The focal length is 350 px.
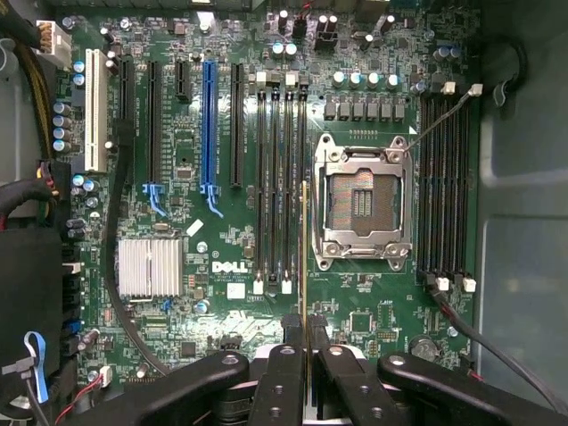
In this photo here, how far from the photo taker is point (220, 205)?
0.876ft

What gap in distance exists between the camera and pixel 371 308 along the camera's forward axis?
0.273 metres

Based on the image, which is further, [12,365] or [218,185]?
[218,185]

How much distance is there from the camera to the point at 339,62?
0.269 metres

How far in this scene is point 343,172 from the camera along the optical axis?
26.3 centimetres

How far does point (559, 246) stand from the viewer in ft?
0.655

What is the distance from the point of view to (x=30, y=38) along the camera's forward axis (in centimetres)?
21.3

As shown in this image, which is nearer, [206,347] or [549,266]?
[549,266]

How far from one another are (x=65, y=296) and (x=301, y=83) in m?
0.232

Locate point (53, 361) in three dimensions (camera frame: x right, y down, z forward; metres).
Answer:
(-0.156, 0.100, 0.233)

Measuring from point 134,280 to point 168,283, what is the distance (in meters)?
0.026

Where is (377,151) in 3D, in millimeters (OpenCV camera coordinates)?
(71, -47, 267)

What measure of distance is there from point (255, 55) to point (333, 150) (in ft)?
0.305

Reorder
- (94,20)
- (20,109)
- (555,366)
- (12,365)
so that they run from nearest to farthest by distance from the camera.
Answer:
(12,365) → (555,366) → (20,109) → (94,20)

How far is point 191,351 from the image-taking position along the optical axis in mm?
267

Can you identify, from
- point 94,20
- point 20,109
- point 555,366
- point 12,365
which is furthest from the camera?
point 94,20

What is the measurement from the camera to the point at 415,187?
10.71 inches

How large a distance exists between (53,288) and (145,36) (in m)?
0.193

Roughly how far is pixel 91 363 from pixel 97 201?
0.125 metres

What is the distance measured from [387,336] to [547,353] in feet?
0.334

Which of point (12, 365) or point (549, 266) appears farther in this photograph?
point (549, 266)

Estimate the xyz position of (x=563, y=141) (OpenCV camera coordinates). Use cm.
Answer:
(16.1, -4.1, 20.2)

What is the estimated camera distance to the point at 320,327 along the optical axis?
0.142 metres
